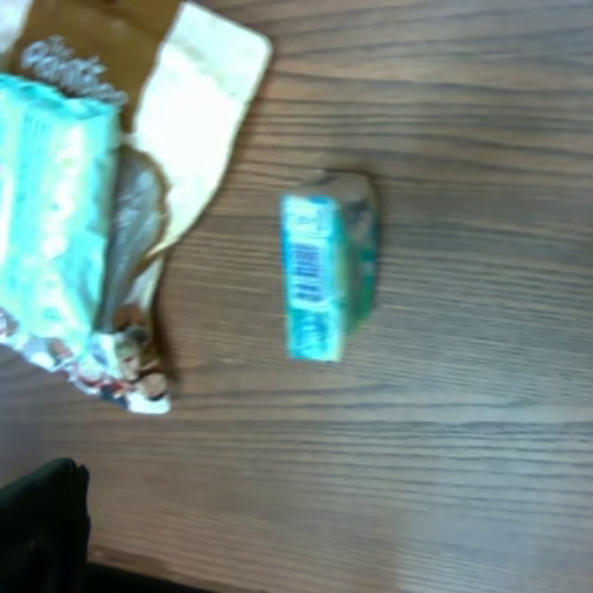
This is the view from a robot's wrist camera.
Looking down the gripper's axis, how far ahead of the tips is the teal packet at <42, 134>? 15.9 centimetres.
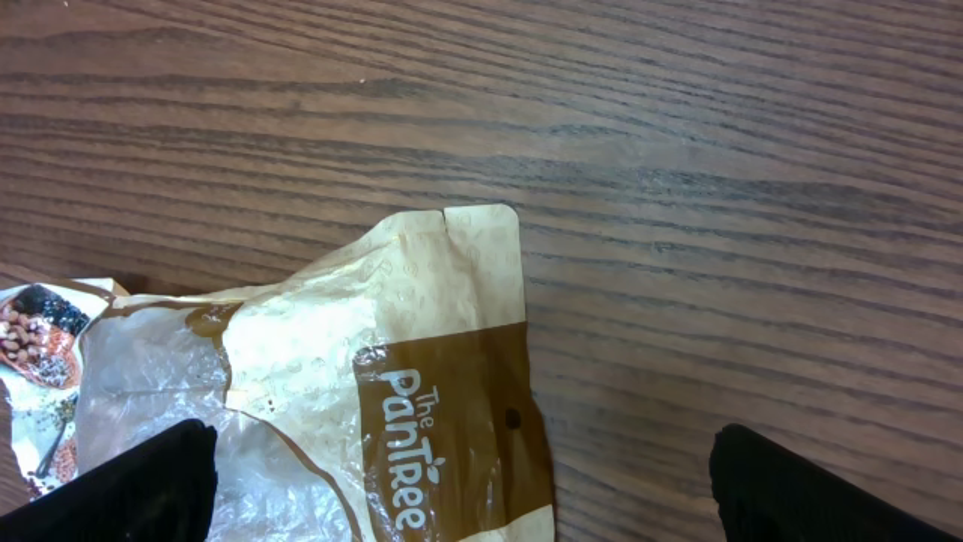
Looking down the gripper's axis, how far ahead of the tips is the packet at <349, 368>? 5.9 centimetres.
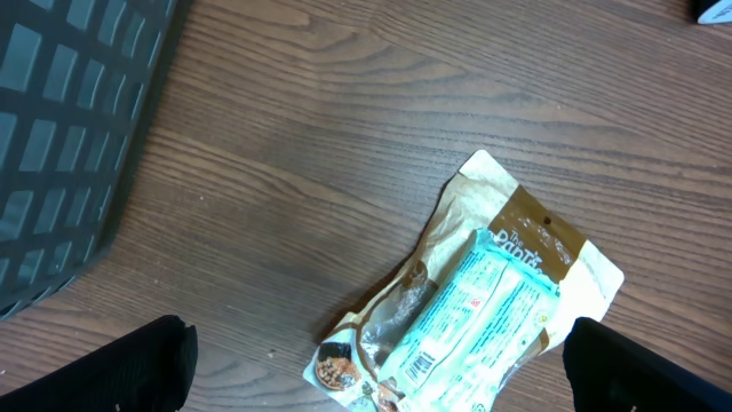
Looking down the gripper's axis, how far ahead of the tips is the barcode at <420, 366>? 11.1 centimetres.
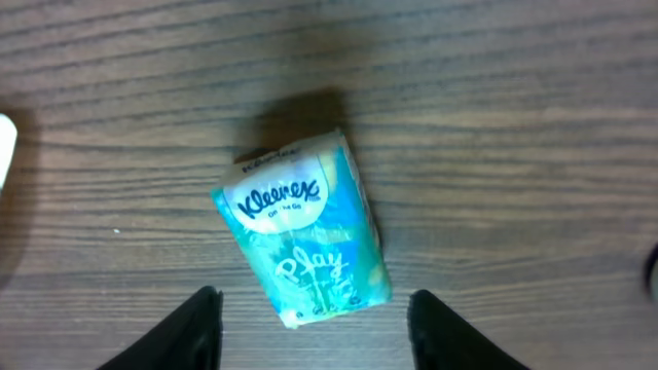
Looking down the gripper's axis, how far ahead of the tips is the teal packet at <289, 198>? 3.4 centimetres.
